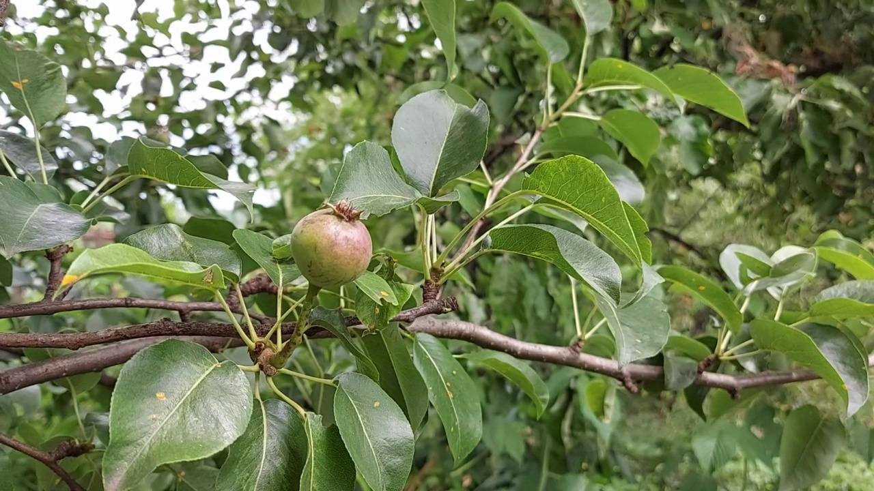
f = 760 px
What distance is the unripe pear from the camera at (centimeters)?

around 37.6 cm

Camera-wise, the surface at 476,128 or the surface at 147,389, which is closer?

the surface at 147,389

Give me the range from the camera to the dark green leaf near 142,266. Give it in centimeters.

around 35.2 cm

What's the camera depth reading for the surface at 589,269 (centimeters)?

around 43.1 cm

